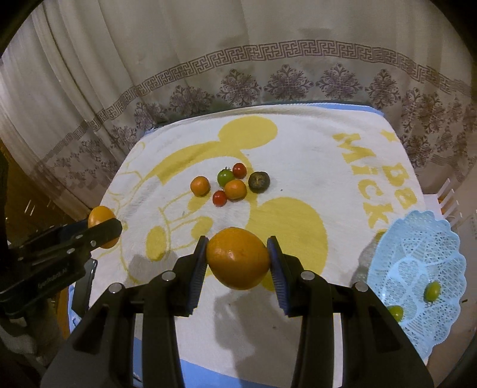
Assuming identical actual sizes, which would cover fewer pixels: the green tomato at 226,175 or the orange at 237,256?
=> the green tomato
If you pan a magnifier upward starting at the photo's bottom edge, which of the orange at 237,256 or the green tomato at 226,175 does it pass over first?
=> the orange
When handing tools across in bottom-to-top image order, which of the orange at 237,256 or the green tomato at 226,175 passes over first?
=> the orange
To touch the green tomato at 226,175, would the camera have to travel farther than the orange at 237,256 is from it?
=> yes
